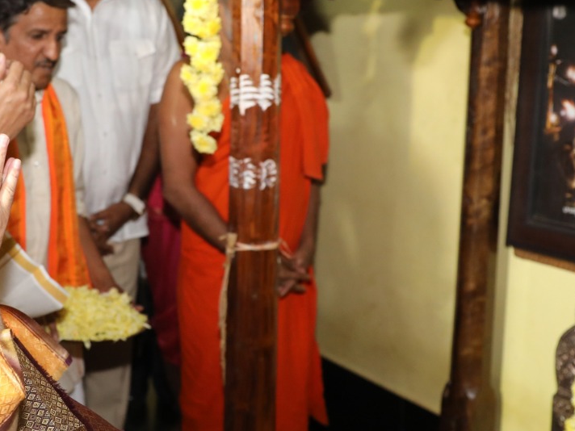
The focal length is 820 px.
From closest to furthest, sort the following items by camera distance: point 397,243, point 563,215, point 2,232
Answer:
point 2,232, point 563,215, point 397,243

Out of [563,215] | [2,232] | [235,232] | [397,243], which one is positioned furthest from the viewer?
[397,243]

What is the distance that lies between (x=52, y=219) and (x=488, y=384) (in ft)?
6.17

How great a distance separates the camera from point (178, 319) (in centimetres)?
407

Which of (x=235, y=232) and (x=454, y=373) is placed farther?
(x=454, y=373)

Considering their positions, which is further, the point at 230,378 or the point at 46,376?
the point at 230,378

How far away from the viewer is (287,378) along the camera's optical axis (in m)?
3.43

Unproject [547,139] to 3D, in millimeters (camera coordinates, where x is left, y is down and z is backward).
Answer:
(-981, -295, -3307)

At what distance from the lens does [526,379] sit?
11.5 ft

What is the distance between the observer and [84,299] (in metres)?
3.04

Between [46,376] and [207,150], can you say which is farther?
[207,150]

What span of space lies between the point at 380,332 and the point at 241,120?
5.97 ft

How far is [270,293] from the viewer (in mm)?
2800

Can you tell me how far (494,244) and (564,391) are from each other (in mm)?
627

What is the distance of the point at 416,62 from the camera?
3778 millimetres

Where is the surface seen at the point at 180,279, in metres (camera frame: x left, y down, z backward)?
(0.46, 0.28, -3.51)

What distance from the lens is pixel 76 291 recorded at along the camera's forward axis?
3.07 m

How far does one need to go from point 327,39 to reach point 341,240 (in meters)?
1.04

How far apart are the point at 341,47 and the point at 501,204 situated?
119cm

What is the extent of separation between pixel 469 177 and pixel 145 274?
76.7 inches

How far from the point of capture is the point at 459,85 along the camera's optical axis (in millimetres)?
3594

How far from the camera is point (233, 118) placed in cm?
271

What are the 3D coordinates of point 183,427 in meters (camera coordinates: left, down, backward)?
(0.44, 0.89, -3.46)
